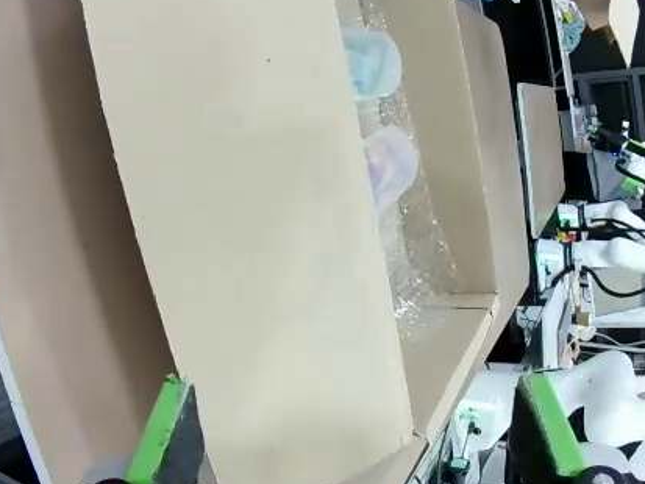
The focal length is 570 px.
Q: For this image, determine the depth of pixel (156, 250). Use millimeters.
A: That's 232 mm.
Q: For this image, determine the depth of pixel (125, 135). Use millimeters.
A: That's 217 mm.
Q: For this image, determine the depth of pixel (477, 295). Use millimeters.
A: That's 550 mm.
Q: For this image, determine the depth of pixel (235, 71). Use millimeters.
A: That's 244 mm.
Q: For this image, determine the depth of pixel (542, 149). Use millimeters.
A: That's 2339 mm.
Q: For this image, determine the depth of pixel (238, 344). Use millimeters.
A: That's 258 mm.
